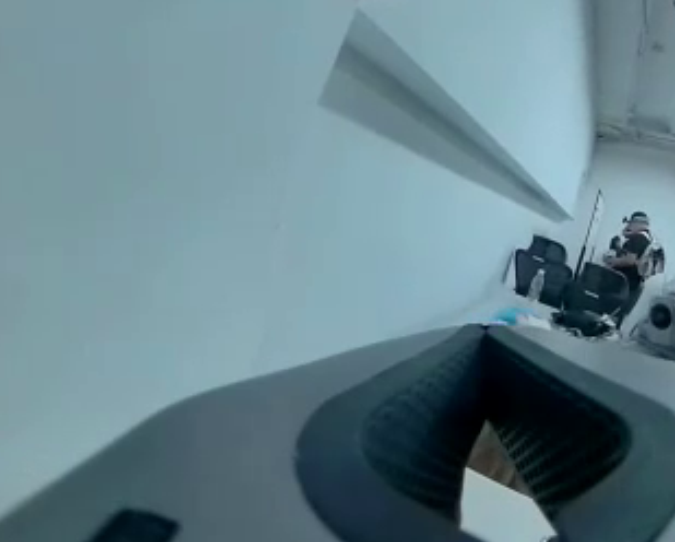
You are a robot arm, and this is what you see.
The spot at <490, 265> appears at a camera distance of 195.5 centimeters.
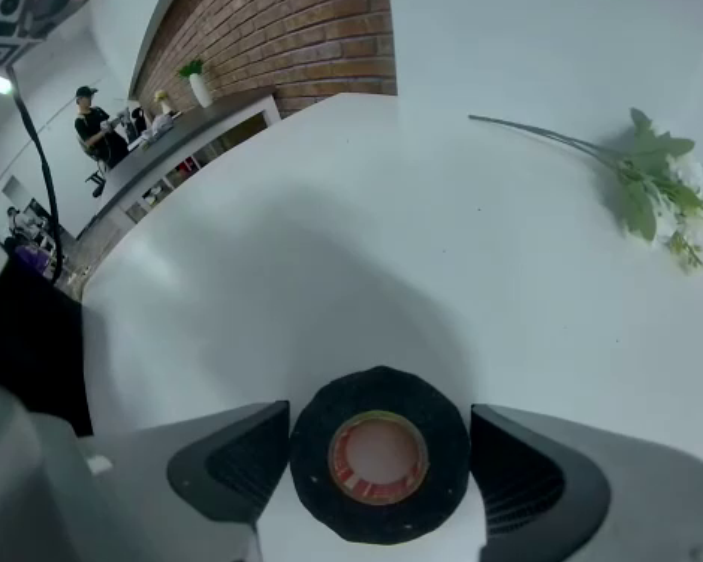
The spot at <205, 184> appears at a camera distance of 30.1 centimeters.
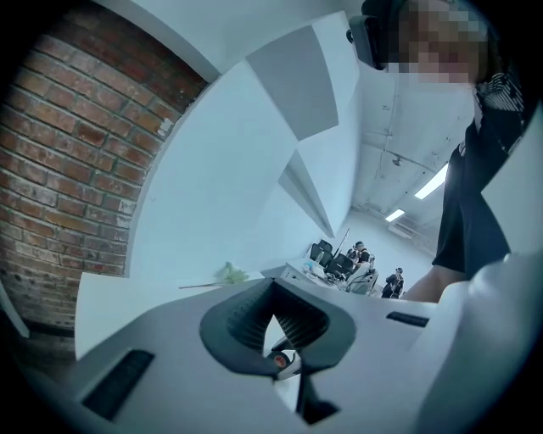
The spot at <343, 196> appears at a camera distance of 222.6 centimeters.
